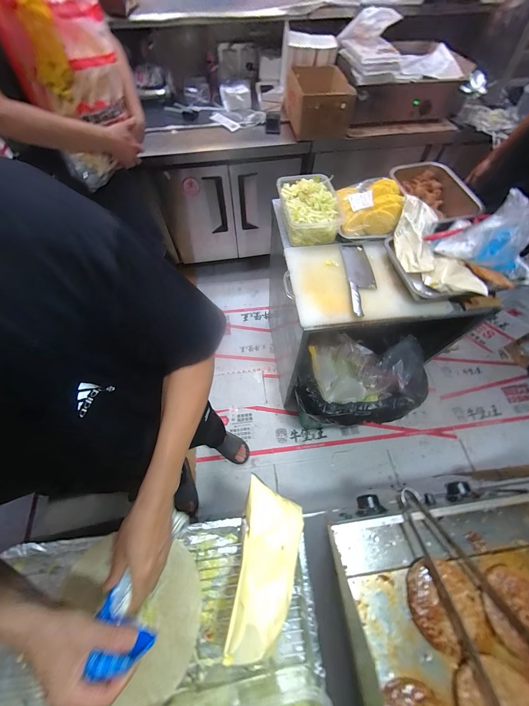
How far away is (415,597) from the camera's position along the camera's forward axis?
0.348 m

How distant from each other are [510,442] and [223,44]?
2463 millimetres

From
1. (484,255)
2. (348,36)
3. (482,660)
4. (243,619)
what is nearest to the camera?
(482,660)

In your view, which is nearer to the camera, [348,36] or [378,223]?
[378,223]

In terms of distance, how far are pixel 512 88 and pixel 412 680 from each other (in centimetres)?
220.8

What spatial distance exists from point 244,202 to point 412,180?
0.850 m

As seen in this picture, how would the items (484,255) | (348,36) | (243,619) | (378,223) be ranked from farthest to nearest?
(348,36) → (378,223) → (484,255) → (243,619)

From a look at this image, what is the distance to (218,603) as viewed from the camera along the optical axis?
0.453 m

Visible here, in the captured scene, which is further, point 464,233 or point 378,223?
point 378,223

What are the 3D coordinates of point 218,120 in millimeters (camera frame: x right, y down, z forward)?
(-219, -1107, 1197)

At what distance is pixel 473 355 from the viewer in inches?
58.18

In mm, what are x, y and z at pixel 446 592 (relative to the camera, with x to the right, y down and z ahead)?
(246, 323, 339)

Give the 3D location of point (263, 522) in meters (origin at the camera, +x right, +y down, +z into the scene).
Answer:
(-0.002, 0.324, 0.480)

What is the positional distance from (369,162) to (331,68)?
42.3 centimetres

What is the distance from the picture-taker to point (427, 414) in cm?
134.1

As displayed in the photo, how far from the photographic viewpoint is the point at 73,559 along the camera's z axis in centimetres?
46.6

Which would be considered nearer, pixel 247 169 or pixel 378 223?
pixel 378 223

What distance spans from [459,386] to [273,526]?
1.415 metres

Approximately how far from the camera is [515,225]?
0.606 m

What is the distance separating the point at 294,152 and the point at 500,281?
1.048 m

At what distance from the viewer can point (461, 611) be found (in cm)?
33.2

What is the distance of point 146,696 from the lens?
399 millimetres

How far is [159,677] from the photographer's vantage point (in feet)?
1.358
